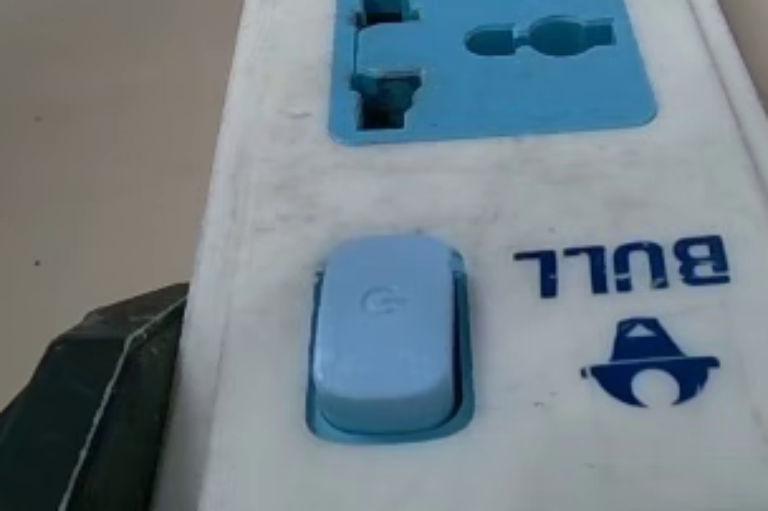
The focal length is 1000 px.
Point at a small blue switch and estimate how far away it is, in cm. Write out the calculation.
Location: (382, 365)
Edges: (314, 337), (458, 337)
Apparent span = 458 - 314 = 144 px
Physical span ~ 1.0 cm
Depth = focal length * physical span / apparent span = 1000 * 1.0 / 144 = 6.9 cm
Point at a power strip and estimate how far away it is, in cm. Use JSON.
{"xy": [529, 433], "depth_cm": 6.9}
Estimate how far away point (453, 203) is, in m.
0.084
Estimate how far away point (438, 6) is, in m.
0.108
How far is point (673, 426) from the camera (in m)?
0.069
